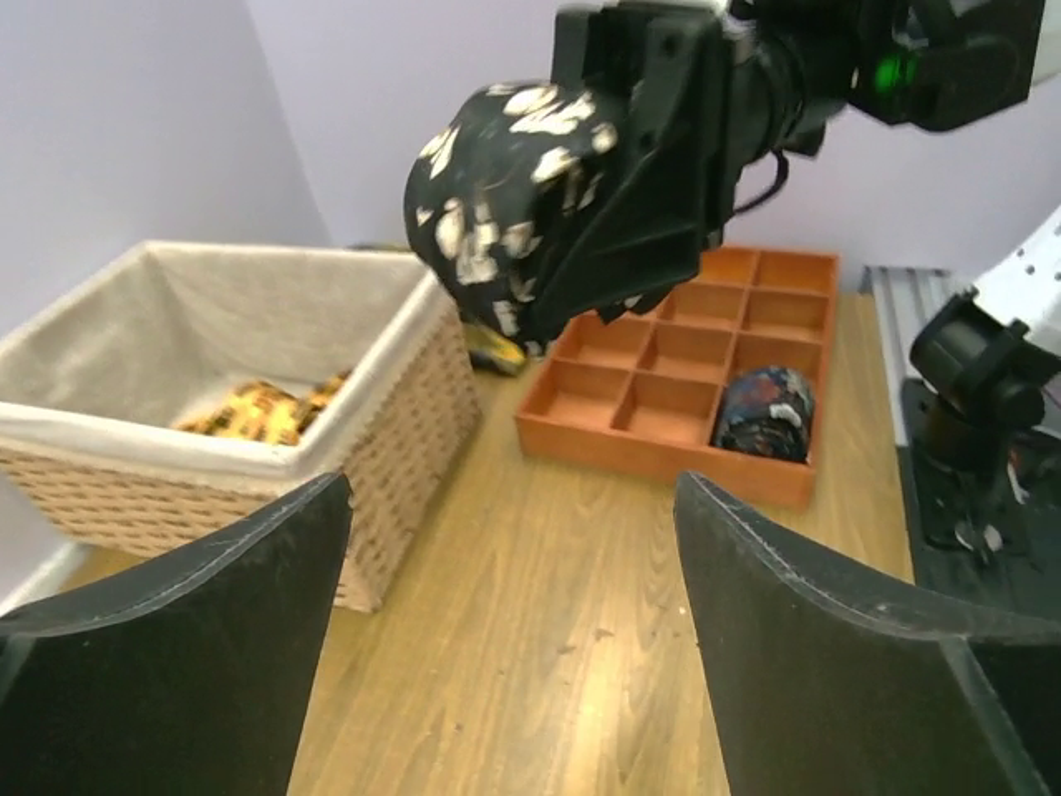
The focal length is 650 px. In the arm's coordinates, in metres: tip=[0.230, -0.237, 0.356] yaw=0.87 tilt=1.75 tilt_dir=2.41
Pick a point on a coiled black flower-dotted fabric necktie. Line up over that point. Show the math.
Coiled black flower-dotted fabric necktie: at (509, 174)
Spot straight below the gripper: below the image
Gap right in the image: about 0.003 m
Gap up in the image: about 0.113 m
Image right, in the arm's axes = (cos(yaw), sin(yaw)) = (cos(0.87), sin(0.87)) = (0.645, 0.764)
Image up, in the arm's axes = (-sin(yaw), cos(yaw)) = (-0.764, 0.645)
Move = gap right * image right + gap up * image up = 0.003 * (0.645, 0.764) + 0.113 * (-0.764, 0.645) = (-0.084, 0.075) m
New position = tip + move = (0.230, -0.237) + (-0.084, 0.075) = (0.146, -0.162) m
Distance to move = sqrt((-0.084)^2 + 0.075^2) = 0.113 m
Already lined up (within 0.02 m)? 0.113 >= 0.02, so no
